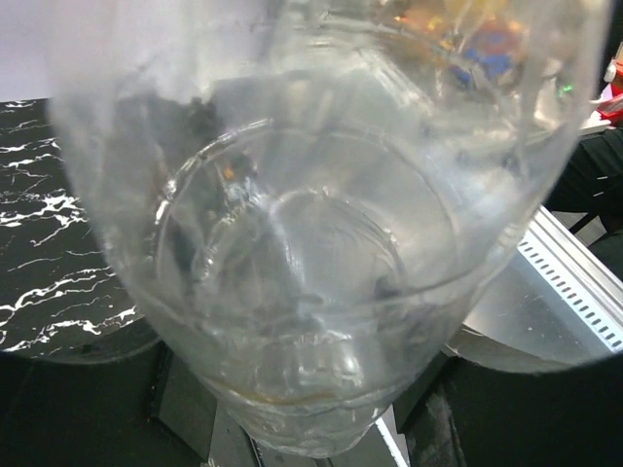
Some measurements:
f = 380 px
From the camera's viewpoint, is the spot at (50, 165) closer in than the spot at (5, 265)? Answer: No.
How much extra distance from the camera does the spot at (600, 280) have compared with the spot at (61, 244) in centimetres? Answer: 10.8 centimetres.
From the camera, how far is the spot at (25, 350) in centimetres? Answer: 37.8 centimetres.
From where the camera is, is the spot at (230, 443) the more distant one compared to the spot at (84, 268)? Answer: No.
how far is the spot at (61, 244) from the spot at (25, 350) in real life
I need it in centimetres. Answer: 13.5 centimetres.
